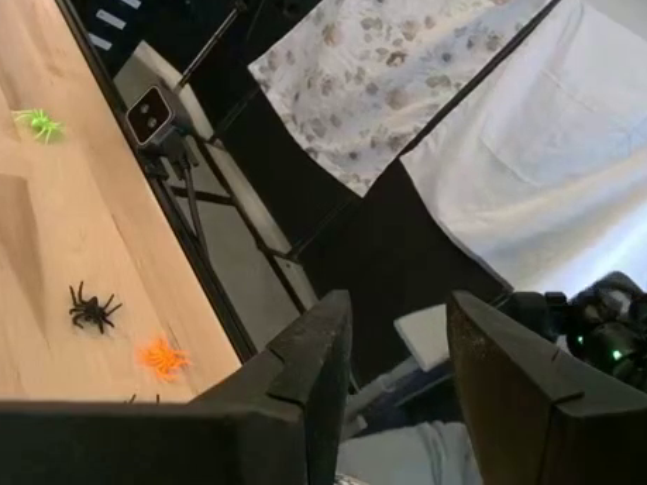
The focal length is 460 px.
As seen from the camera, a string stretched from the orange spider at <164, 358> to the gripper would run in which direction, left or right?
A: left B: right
B
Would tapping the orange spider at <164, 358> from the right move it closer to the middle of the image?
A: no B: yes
A
